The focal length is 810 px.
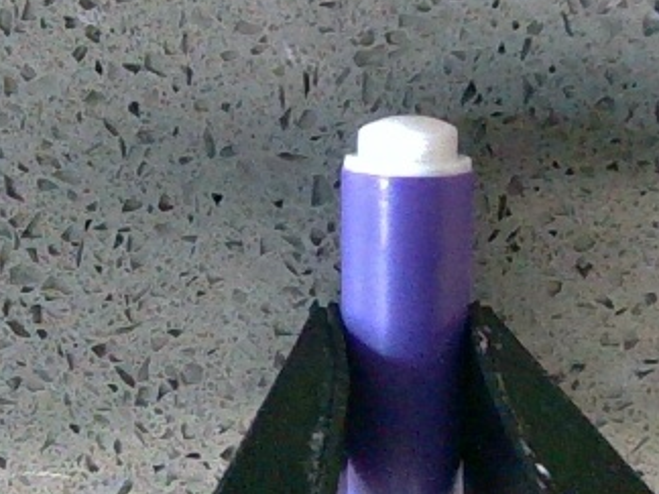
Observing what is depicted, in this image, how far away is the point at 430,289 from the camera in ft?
0.296

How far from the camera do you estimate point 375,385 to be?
0.093 meters

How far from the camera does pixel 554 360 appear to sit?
0.107m

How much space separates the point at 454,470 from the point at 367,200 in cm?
3.3

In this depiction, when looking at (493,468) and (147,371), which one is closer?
(493,468)

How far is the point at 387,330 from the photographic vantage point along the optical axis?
0.299 feet

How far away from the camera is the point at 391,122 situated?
9.2cm

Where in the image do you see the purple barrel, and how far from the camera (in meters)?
[405, 281], 0.090 meters

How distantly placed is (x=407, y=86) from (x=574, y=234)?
2.9cm

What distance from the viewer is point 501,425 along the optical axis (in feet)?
0.266

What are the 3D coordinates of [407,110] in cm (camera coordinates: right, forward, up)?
(1.0, 10.1, 1.7)

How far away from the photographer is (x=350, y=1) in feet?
0.321

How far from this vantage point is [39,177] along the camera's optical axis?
102 mm

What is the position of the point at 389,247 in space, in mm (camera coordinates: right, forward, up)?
(7, 90, 0)

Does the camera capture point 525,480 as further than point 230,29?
No

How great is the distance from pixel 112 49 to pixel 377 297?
1.77 inches

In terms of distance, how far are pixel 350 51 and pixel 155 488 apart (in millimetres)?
63
